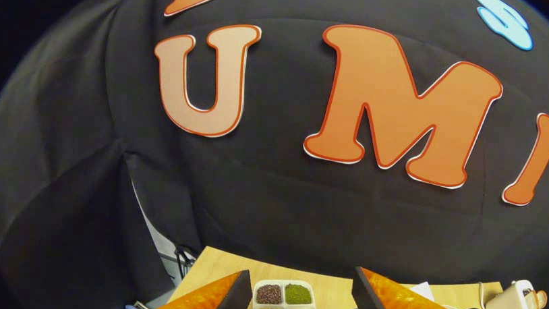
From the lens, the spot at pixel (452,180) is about 34.1 cm away.
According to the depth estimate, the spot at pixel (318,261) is 56.6 cm from the camera.
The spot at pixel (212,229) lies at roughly 74.3 cm from the camera.
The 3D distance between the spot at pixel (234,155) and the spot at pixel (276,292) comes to 41.3 cm.
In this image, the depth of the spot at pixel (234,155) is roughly 52.2 cm.
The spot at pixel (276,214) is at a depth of 54.8 cm.
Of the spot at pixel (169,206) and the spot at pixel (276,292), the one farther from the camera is the spot at pixel (169,206).
